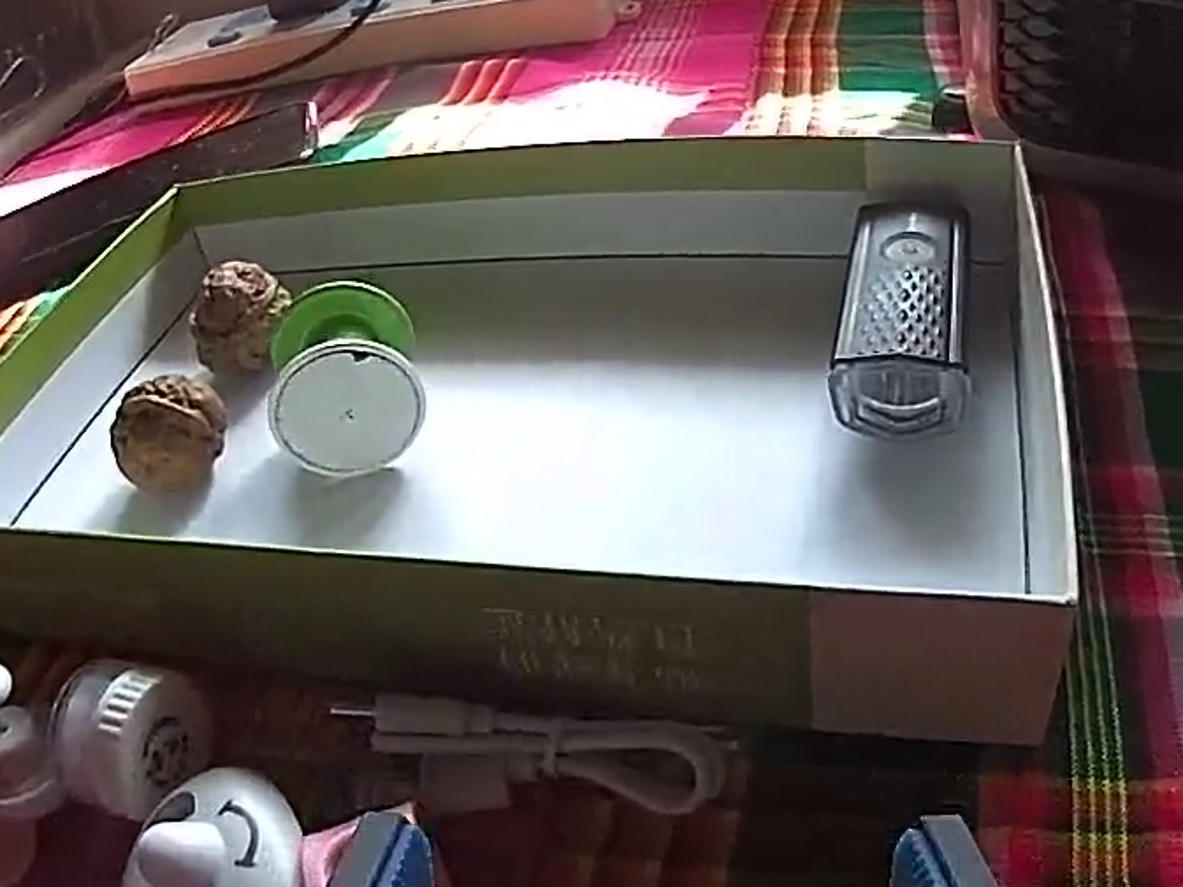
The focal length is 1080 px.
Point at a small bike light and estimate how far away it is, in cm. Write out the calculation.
Location: (899, 341)
Edge pixels: (839, 320), (964, 320)
Apparent span = 964 - 839 = 125 px
Actual span ~ 2.5 cm
Distance from the camera = focal length * actual span / apparent span = 1080 * 2.5 / 125 = 21.6 cm
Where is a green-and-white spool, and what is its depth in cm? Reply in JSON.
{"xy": [345, 385], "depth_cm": 21.6}
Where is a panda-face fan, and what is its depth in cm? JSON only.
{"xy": [213, 886], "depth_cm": 14.3}
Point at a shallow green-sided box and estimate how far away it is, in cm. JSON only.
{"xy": [486, 622], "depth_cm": 16.6}
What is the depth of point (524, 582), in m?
0.16
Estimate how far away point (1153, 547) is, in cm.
19.1
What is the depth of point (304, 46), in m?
0.44
